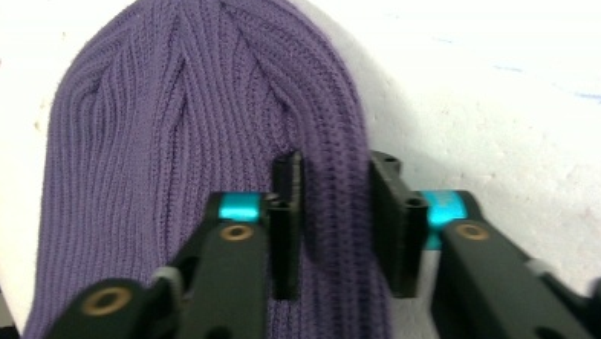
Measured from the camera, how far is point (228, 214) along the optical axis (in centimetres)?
7.9

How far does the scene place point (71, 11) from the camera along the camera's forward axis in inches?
8.43

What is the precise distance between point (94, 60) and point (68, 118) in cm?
3.6

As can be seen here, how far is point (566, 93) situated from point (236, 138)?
0.312 ft

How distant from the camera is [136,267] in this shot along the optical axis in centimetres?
15.0

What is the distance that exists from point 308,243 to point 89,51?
0.139 metres

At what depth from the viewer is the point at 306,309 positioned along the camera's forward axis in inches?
3.76

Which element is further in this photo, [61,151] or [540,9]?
[61,151]

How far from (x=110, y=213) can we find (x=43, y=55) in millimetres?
155

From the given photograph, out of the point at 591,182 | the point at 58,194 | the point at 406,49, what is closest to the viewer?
the point at 591,182

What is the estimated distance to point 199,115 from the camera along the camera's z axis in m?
0.120

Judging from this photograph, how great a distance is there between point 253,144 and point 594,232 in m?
0.096

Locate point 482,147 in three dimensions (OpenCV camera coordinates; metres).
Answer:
(0.052, -0.006, 0.095)

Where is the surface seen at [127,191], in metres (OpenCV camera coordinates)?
(-0.080, 0.010, 0.153)

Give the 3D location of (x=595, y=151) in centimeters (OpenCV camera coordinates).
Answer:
(7.3, -0.4, 8.2)

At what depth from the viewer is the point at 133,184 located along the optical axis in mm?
148

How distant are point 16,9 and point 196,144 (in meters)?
0.260

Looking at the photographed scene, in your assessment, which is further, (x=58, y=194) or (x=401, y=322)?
(x=58, y=194)

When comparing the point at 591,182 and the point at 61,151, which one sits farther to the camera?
the point at 61,151

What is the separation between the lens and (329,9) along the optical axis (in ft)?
0.393

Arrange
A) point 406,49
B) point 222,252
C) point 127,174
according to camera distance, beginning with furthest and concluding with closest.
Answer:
point 127,174, point 406,49, point 222,252

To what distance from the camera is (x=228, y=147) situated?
0.114m

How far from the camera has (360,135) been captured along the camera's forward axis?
90 millimetres
